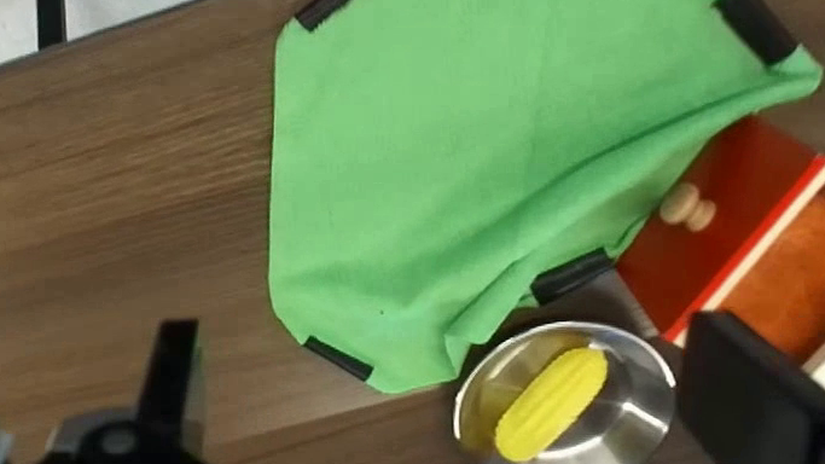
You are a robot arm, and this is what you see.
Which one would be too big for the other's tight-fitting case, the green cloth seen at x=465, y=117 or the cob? the green cloth
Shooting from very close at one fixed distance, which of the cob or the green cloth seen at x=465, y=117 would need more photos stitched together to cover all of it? the green cloth
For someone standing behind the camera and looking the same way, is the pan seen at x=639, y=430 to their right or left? right
